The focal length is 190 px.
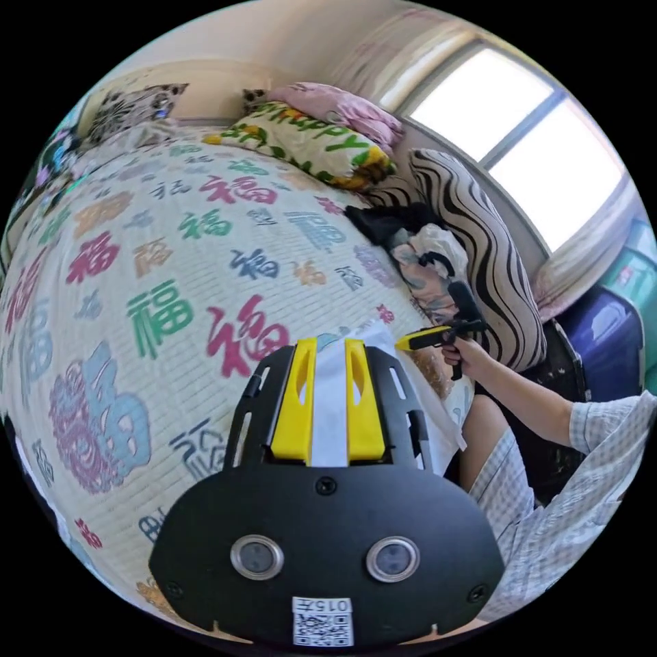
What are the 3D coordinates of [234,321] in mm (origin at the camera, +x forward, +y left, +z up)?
(203, 110, 16)

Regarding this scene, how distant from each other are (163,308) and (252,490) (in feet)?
0.735

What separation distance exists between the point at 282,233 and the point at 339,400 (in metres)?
0.292

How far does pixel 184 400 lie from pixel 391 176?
0.953 m

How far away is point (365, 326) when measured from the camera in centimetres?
29.9

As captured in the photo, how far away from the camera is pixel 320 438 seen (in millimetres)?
194

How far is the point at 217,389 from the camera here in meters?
0.167

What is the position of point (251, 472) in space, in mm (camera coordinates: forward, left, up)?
(47, 25, -42)

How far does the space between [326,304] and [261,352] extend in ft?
0.404

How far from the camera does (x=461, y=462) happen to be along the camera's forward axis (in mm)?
313

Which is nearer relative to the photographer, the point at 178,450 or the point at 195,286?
the point at 178,450

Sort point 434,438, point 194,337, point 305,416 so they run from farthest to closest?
point 434,438 > point 194,337 > point 305,416

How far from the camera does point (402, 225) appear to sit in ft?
1.543

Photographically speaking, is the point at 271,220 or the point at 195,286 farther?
the point at 271,220

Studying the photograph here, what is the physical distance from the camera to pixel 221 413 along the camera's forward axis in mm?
159

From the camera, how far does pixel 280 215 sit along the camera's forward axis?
0.334 meters

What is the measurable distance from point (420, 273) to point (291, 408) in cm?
46.1

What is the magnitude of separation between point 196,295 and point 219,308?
0.115 ft

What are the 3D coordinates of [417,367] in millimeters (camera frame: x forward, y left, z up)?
(314, -151, -54)

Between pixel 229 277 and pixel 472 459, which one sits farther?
pixel 472 459

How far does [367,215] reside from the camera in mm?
492

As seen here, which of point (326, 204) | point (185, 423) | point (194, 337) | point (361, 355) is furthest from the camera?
point (326, 204)

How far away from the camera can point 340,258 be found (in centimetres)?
35.4
